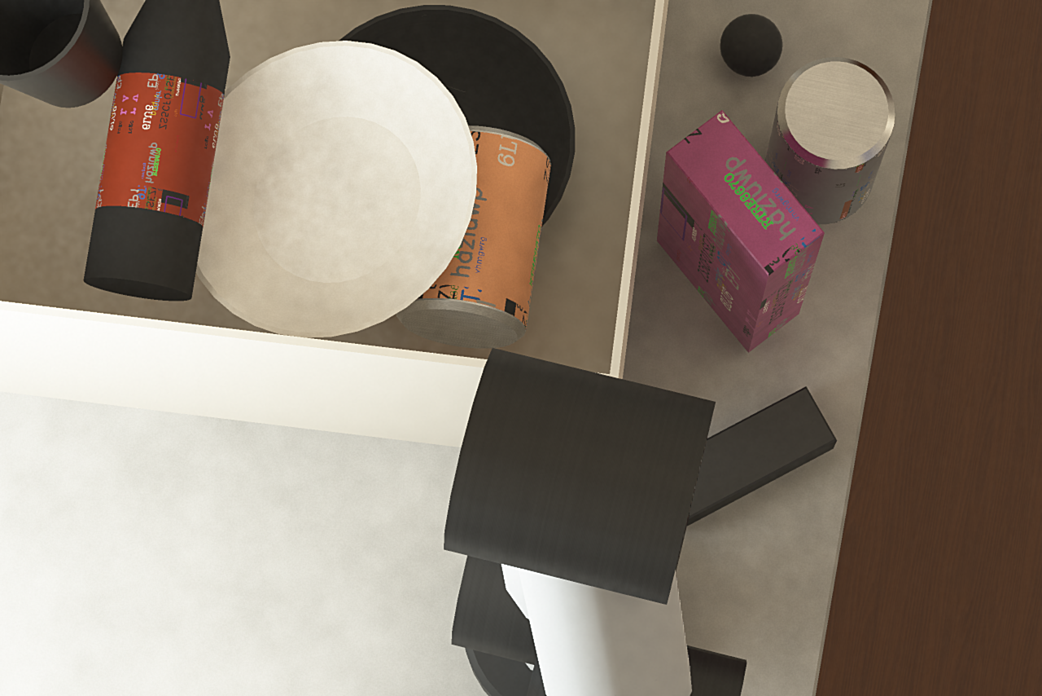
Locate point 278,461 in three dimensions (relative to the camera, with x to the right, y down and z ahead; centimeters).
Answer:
(-14.3, 6.7, 168.3)

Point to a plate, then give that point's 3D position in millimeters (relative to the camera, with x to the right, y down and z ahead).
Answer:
(334,189), at (-105, -89, 1612)

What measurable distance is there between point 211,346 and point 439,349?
8.80 inches

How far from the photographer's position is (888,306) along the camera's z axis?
253.8 centimetres

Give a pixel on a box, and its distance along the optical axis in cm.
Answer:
[736,231], 152.4 cm

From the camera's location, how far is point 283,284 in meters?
1.599

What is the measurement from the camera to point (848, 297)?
66.92 inches

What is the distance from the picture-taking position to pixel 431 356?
57.88 inches

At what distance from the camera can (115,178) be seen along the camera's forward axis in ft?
5.109

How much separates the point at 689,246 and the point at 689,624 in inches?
8.64

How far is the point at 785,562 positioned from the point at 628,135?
0.901 feet

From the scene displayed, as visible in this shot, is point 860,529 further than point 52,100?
Yes

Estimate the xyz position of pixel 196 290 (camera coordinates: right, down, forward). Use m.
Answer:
(-0.194, -0.034, 1.705)

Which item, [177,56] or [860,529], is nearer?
[177,56]

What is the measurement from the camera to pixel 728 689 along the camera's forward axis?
1.426 m

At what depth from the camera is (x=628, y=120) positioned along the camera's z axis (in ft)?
5.659

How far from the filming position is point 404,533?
1.672 meters

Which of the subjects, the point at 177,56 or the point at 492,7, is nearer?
the point at 177,56

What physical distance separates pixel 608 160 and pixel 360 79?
18.2 centimetres
